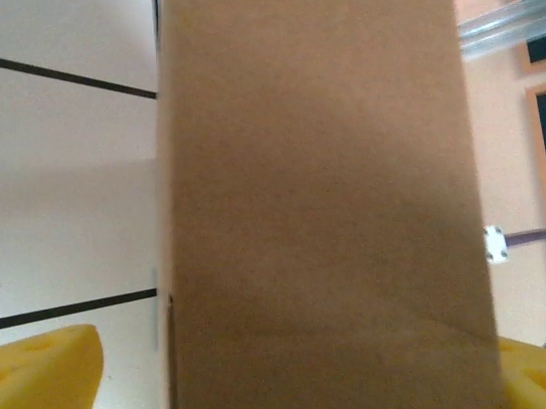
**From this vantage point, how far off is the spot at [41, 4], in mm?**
166 millimetres.

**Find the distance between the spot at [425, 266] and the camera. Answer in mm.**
Roughly 66 millimetres from the viewpoint.

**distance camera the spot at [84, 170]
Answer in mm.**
Somewhere near 173 millimetres.

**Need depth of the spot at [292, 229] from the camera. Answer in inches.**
Maybe 2.5 inches.

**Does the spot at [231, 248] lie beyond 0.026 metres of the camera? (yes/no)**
yes

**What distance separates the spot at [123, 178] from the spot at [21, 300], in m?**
Around 0.067 metres.

